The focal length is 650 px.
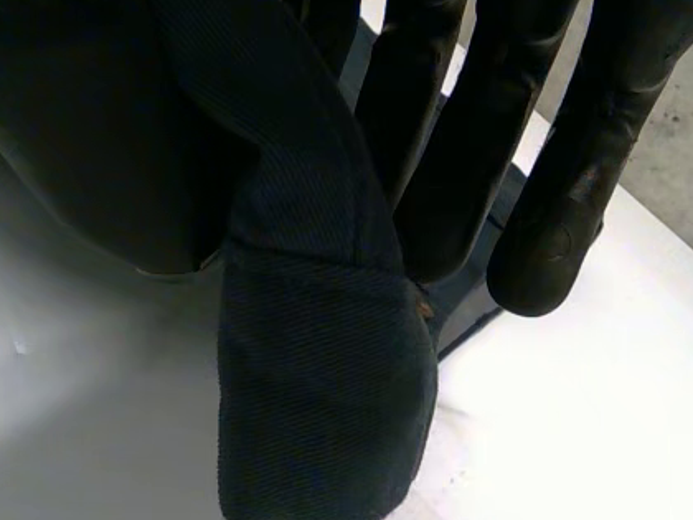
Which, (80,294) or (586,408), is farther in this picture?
(586,408)

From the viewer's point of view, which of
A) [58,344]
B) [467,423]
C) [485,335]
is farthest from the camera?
[485,335]

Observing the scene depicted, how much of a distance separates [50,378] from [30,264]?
0.040 m

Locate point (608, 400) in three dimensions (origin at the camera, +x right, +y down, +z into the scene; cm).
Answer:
(12.8, 6.9, 31.7)

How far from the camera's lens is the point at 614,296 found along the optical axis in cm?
42.3

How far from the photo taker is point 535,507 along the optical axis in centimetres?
23.1

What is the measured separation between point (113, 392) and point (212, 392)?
0.096 feet

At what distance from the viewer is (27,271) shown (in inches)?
7.23

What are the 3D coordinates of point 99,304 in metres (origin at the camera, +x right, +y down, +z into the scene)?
(-0.072, 0.013, 0.189)

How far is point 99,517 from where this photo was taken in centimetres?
14.5

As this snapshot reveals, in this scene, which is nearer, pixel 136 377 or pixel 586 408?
pixel 136 377

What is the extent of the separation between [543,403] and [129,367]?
7.24 inches

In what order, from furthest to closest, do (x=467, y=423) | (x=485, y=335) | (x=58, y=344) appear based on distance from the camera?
(x=485, y=335) > (x=467, y=423) > (x=58, y=344)

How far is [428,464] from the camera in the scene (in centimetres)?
21.7

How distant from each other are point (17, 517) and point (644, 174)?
2.130ft

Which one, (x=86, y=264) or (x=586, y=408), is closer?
(x=86, y=264)

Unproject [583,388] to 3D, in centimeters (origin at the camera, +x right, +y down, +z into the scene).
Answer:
(11.4, 6.2, 31.3)

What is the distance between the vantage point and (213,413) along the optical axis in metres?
0.183

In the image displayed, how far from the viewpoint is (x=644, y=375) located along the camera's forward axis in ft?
1.183

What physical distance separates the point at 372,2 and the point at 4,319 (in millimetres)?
523

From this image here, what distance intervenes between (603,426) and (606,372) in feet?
0.154

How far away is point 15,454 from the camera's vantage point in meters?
0.145

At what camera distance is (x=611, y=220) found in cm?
55.1
